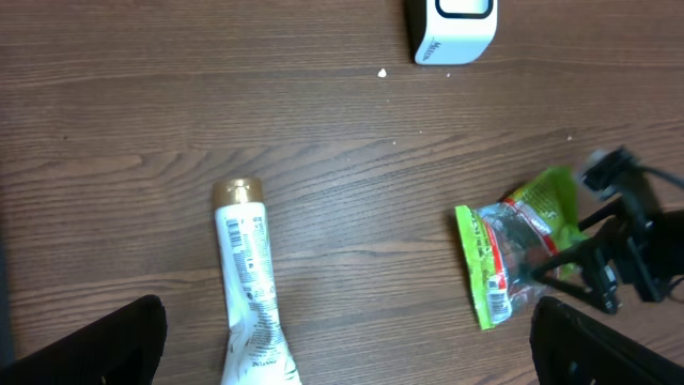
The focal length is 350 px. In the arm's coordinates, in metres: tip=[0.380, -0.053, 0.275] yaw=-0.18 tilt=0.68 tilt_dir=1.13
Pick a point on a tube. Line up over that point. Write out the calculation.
Tube: at (260, 363)
Where the gripper would land: (288, 275)
Offset right in the image ≈ -0.023 m
Offset up in the image ≈ -0.074 m
Image right, in the arm's axes = (cos(yaw), sin(yaw)) = (cos(-0.18), sin(-0.18)) = (0.984, -0.179)
Image up, in the arm's axes = (-sin(yaw), cos(yaw)) = (0.179, 0.984)
Move = offset right × image right + offset up × image up = -0.023 × (0.984, -0.179) + (-0.074) × (0.179, 0.984) = (-0.036, -0.069) m
Goal = tip + move = (0.380, -0.053) + (-0.036, -0.069) = (0.344, -0.122) m
Length of the move = √((-0.036)² + (-0.069)²) = 0.078 m
Lined up already (within 0.02 m)? 0.078 ≥ 0.02, so no
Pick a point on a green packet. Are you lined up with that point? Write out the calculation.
Green packet: at (518, 230)
Where the gripper would land: (288, 275)
Offset right in the image ≈ 0.261 m
Offset up in the image ≈ 0.052 m
Image right, in the arm's axes = (cos(yaw), sin(yaw)) = (cos(-0.18), sin(-0.18)) = (0.984, -0.179)
Image up, in the arm's axes = (-sin(yaw), cos(yaw)) = (0.179, 0.984)
Move = offset right × image right + offset up × image up = 0.261 × (0.984, -0.179) + 0.052 × (0.179, 0.984) = (0.266, 0.004) m
Goal = tip + move = (0.380, -0.053) + (0.266, 0.004) = (0.646, -0.049) m
Length of the move = √(0.266² + 0.004²) = 0.266 m
Lined up (within 0.02 m)? 0.266 ≥ 0.02, so no
